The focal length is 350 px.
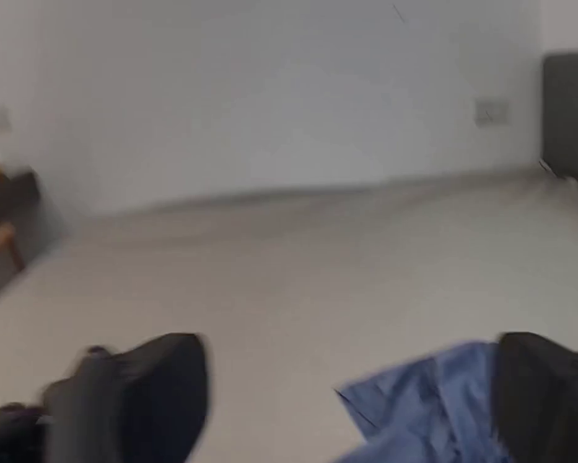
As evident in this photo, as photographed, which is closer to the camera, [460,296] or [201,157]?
[460,296]

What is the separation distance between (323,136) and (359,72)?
0.278 meters

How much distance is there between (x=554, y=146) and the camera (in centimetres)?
115.0

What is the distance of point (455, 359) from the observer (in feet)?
1.627

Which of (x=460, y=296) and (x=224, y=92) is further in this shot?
(x=224, y=92)

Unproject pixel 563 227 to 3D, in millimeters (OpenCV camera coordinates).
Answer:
(757, 15, 779)

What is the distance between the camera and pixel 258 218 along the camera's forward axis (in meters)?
1.172

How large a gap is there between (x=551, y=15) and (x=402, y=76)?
75.5cm

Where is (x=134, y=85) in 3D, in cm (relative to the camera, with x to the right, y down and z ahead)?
(-61.4, -52.9, 120.9)

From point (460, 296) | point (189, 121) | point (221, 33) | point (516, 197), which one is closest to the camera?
point (460, 296)

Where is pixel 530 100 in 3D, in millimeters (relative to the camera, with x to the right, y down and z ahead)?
(1047, -551, 1208)

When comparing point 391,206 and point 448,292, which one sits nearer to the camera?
point 448,292

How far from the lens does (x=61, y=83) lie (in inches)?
47.03

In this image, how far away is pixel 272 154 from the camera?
4.321 ft

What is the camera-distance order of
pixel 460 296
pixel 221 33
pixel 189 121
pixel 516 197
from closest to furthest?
pixel 460 296, pixel 516 197, pixel 221 33, pixel 189 121

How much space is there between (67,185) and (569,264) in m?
1.793

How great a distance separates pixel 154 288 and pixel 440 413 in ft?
2.256

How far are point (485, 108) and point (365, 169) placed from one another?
57.5 cm

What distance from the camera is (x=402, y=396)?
463 millimetres

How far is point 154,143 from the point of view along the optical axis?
1299 millimetres

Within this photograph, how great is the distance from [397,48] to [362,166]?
480 mm

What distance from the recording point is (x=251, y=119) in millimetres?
1263

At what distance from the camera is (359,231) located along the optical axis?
98.6 centimetres
